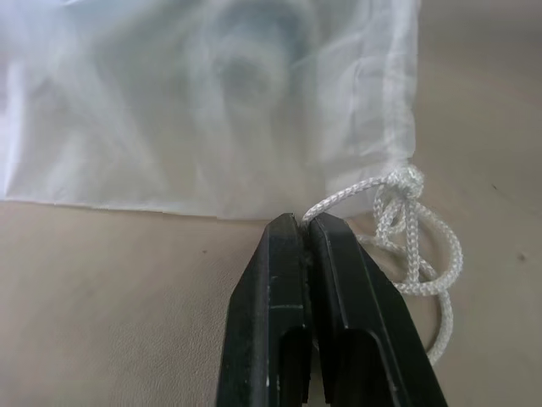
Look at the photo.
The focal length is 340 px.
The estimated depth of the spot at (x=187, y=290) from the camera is 9.9 cm.
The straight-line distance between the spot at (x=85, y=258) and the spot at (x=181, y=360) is 4.6 cm.
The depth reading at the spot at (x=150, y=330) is 9.2 cm.
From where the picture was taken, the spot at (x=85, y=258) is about 10.5 cm away.
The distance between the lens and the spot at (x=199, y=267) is 10.2 cm.
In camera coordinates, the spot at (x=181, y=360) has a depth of 8.7 cm.
